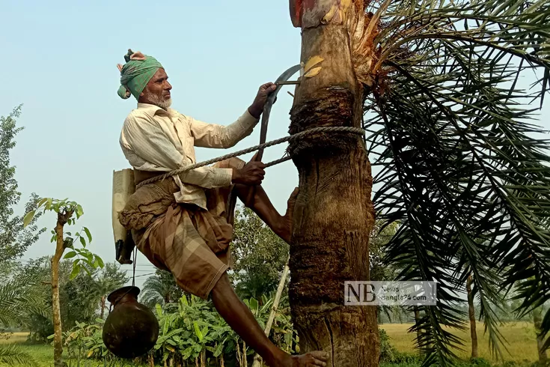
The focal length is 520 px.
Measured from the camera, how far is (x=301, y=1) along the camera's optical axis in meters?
2.73

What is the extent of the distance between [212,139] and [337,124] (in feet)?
3.42

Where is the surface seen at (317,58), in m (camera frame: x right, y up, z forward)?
(0.21, 0.60, 2.53)

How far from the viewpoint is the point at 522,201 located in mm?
3316

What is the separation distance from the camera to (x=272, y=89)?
2.87 m

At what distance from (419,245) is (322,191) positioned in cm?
158

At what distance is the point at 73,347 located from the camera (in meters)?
9.00

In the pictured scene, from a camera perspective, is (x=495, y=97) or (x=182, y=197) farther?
(x=495, y=97)

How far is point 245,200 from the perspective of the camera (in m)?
2.97

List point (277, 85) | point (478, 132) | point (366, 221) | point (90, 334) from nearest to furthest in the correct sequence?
1. point (366, 221)
2. point (277, 85)
3. point (478, 132)
4. point (90, 334)

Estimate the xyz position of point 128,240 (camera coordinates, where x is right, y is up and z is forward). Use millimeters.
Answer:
(-863, -337, 3084)

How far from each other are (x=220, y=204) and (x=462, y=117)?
1.76 metres

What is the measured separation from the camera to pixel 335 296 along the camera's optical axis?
221 centimetres

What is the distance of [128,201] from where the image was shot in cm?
283

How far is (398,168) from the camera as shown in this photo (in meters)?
3.81

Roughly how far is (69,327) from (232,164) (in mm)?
13178

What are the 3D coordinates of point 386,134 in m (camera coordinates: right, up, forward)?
(0.83, 0.36, 3.90)

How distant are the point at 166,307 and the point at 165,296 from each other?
2715mm

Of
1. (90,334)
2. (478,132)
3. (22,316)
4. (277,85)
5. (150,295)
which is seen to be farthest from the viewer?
(150,295)

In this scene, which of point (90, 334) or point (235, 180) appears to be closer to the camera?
point (235, 180)

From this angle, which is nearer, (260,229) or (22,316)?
(22,316)

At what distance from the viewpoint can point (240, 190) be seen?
299cm

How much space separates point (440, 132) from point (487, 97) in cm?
39
